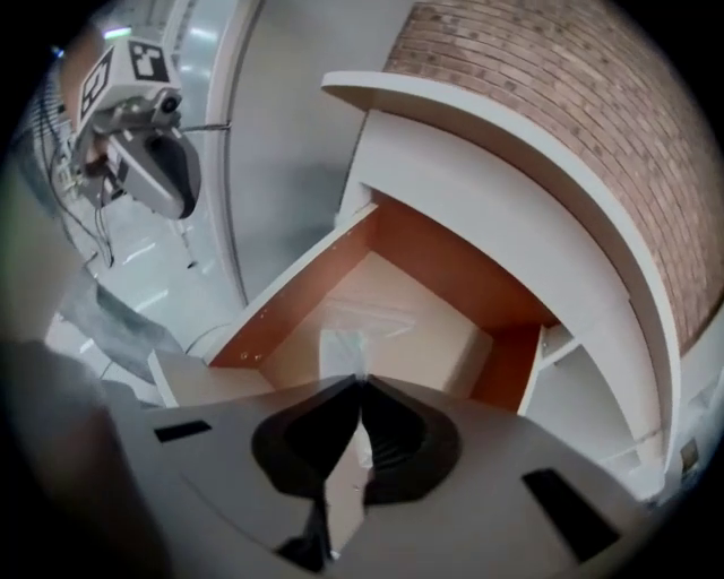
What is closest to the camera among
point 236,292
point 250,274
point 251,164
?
point 251,164

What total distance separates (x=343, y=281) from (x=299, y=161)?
1.389 ft

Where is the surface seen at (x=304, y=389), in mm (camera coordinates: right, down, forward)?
(-34, 54, 84)

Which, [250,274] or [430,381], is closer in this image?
[430,381]

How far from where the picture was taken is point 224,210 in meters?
0.294

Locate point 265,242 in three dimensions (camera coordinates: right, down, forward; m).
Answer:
(-0.332, -0.164, 0.504)

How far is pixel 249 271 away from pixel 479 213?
62.7 cm

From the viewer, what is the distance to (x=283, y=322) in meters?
0.206

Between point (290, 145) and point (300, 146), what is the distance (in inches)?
1.46

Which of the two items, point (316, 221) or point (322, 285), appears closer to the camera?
point (322, 285)

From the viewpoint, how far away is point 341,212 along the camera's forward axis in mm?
207

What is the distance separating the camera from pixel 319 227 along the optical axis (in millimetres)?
715

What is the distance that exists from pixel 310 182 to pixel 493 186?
0.575 meters

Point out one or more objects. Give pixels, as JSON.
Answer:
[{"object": "small clear plastic bag", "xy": [341, 340]}]

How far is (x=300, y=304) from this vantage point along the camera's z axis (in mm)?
217

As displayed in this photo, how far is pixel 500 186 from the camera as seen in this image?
0.102 metres

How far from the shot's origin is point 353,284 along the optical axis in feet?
0.917

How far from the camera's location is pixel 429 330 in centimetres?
25.8
